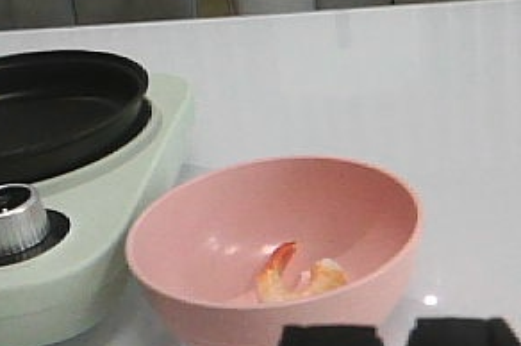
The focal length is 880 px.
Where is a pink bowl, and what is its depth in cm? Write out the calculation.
Position in the image: (198, 243)
Edges: (149, 301), (417, 203)
Size in pixels = sqrt((417 - 149)**2 + (301 - 203)**2) = 285 px
Actual size ~ 12.7 cm
Distance = focal length * actual size / size in pixels = 880 * 12.7 / 285 = 39.2 cm
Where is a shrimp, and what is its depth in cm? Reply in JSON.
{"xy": [270, 277], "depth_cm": 43.4}
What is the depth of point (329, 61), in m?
0.76
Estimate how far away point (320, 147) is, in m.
0.60
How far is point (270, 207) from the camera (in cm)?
45.4
